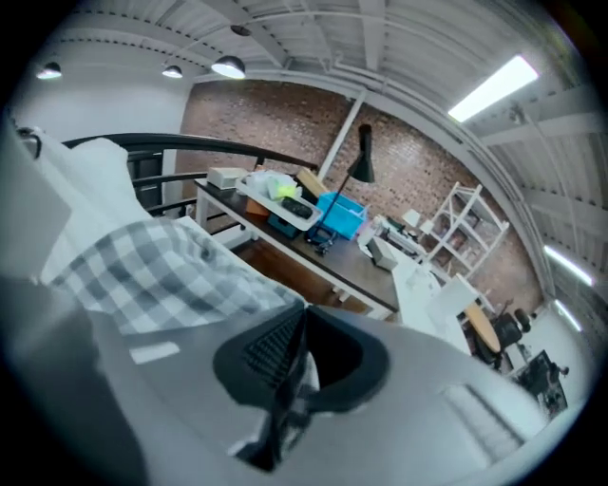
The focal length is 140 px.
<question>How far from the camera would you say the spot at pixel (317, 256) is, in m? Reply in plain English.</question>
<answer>Relative to the camera, the spot at pixel (317, 256) sits at a depth of 0.57 m.</answer>
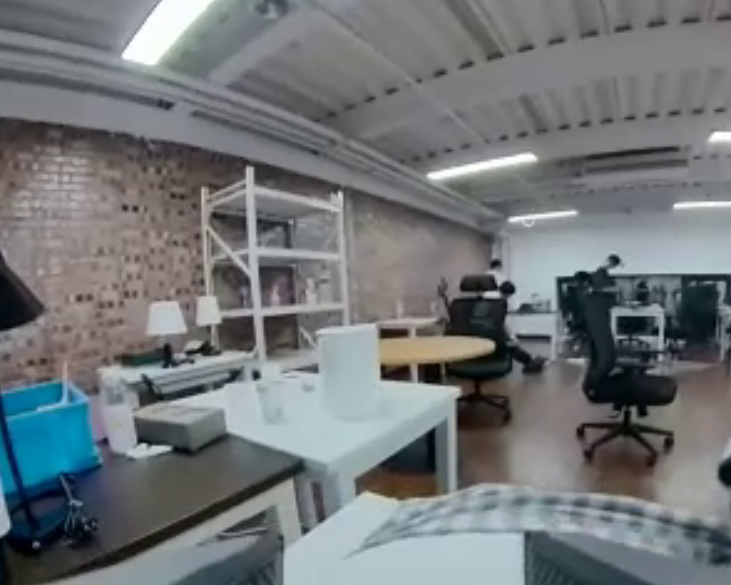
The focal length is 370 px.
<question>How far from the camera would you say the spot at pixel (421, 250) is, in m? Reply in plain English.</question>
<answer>Relative to the camera, the spot at pixel (421, 250) sits at a depth of 5.33 m.</answer>
